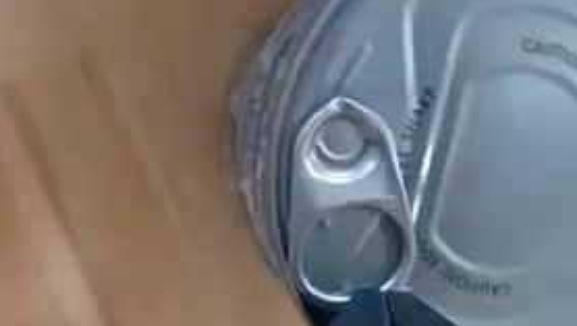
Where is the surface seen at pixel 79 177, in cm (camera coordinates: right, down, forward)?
(-5.9, 0.4, 19.6)

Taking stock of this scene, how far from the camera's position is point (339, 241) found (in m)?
0.123

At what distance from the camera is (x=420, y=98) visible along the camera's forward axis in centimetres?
12.3

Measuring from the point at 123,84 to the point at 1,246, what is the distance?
57mm

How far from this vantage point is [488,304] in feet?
0.418

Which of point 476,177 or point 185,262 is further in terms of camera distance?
point 185,262

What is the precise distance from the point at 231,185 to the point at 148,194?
0.025 meters

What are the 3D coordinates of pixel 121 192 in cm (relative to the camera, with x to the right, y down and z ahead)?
(-4.8, 0.9, 19.9)

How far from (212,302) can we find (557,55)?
12.9 cm

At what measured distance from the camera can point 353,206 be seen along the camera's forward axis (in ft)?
0.400

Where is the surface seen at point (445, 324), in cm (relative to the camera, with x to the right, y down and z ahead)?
(2.1, 2.2, 8.8)

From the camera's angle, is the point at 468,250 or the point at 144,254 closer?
the point at 468,250

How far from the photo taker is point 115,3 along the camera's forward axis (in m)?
0.192

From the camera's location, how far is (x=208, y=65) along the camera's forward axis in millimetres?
200

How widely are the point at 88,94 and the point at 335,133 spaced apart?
9.7 centimetres

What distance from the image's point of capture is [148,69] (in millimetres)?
196

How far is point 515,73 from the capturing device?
0.124 m

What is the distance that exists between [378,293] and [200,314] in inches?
4.62

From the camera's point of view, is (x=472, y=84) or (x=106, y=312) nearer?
(x=472, y=84)

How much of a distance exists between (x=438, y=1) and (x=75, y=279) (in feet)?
0.438

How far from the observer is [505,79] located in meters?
0.124
